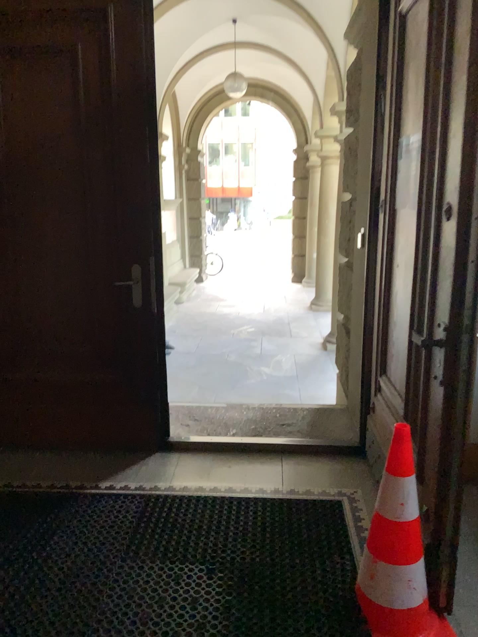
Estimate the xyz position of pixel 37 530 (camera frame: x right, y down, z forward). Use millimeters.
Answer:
(-918, 1001, 2428)

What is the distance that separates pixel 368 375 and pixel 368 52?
178 centimetres

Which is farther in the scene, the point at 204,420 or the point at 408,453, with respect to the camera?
the point at 204,420

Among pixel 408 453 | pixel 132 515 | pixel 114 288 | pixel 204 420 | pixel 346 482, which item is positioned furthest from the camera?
pixel 204 420

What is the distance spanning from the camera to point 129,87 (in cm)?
276

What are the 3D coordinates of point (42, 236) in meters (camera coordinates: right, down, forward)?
(-1.10, -0.42, 2.99)

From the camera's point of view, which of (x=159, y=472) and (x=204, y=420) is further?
(x=204, y=420)

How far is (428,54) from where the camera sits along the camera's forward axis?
181 cm

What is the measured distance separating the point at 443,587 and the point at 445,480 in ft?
1.22

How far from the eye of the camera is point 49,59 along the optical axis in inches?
110

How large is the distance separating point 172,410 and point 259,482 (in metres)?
1.10

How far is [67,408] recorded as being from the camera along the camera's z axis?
3.18 metres

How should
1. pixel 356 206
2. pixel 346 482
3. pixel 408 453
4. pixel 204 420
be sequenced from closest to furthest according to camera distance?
pixel 408 453 → pixel 346 482 → pixel 356 206 → pixel 204 420

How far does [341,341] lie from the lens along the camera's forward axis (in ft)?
11.3

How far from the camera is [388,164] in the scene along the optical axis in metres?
2.32

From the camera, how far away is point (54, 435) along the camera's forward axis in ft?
10.5

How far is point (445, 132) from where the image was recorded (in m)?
1.69

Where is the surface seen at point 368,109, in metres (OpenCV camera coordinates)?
(0.74, -1.15, 3.02)

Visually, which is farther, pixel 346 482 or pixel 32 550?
pixel 346 482

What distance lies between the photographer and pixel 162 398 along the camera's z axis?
3.20 m

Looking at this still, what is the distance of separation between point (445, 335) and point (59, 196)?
2.17 meters

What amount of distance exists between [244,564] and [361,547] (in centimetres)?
52

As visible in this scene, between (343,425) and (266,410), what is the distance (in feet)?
1.95
